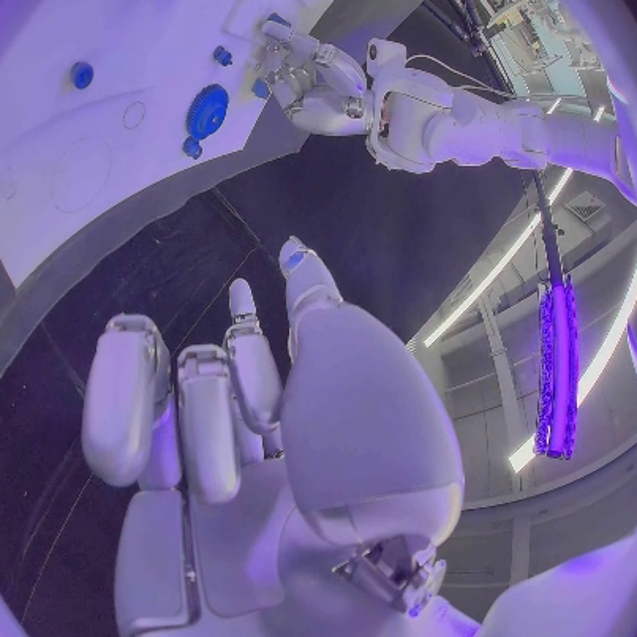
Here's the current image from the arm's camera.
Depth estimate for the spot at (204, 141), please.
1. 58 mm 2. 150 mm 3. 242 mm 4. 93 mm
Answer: 3. 242 mm
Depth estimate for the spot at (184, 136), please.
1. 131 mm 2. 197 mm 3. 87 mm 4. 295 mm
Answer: 2. 197 mm
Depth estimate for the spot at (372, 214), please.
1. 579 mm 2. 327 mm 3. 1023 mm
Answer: 3. 1023 mm
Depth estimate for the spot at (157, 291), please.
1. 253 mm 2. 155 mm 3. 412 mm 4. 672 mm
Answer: 4. 672 mm
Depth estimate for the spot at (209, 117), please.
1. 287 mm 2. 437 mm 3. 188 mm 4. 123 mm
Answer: 3. 188 mm
